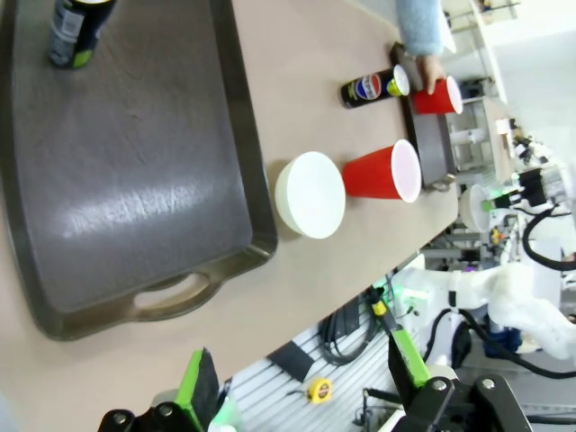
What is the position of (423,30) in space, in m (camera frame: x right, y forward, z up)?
(0.301, 0.595, 0.424)

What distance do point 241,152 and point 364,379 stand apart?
752 mm

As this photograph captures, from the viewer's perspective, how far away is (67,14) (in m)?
0.162

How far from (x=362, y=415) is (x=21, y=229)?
0.863 meters

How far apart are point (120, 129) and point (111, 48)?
0.092m

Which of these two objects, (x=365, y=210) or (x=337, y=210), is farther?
(x=365, y=210)

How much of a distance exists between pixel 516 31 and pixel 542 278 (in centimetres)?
281.4

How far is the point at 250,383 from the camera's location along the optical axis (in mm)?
559

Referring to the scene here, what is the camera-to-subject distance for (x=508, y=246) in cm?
227.6

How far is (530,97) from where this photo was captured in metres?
3.351

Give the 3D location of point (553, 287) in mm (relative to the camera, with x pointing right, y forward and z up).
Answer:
(2183, 2009, -547)

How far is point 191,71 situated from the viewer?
341mm

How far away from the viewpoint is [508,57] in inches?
120.93

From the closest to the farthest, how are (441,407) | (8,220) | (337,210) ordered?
(441,407), (8,220), (337,210)

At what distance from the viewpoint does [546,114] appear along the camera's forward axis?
3355mm

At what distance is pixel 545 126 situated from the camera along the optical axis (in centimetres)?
349.1

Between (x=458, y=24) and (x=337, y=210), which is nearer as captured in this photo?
(x=337, y=210)

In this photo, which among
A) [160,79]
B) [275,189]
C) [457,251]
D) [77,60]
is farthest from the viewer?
[457,251]

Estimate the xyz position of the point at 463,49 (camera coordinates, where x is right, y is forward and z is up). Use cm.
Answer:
(217.1, 323.9, 213.0)

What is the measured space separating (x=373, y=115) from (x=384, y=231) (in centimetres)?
23.8

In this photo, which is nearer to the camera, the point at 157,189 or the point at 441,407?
the point at 441,407

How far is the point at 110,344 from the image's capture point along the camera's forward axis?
0.883 ft

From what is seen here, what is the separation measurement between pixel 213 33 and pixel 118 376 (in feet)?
1.351
